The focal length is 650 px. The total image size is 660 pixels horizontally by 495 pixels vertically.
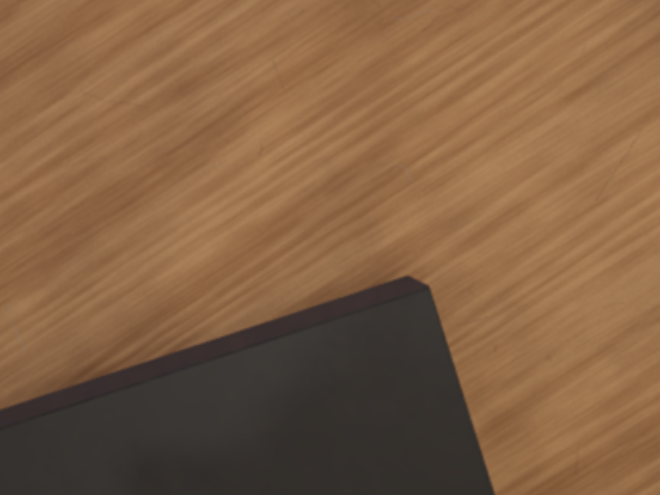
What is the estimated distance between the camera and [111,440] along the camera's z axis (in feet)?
0.637

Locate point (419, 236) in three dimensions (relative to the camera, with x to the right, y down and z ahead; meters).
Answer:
(0.033, -0.004, 0.240)

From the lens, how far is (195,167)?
0.773ft

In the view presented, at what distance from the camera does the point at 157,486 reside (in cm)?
19.5

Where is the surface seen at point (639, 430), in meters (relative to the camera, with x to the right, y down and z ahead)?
(0.118, 0.070, 0.245)

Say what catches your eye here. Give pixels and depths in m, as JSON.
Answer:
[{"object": "box", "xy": [231, 490], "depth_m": 0.196}]

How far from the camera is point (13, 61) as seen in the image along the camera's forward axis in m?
0.232

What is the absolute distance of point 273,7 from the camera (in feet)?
0.770

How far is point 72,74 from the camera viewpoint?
0.763 ft

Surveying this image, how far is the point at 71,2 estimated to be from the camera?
9.13 inches

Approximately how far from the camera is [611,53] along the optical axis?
24.0 cm

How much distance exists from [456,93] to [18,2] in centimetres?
15.9
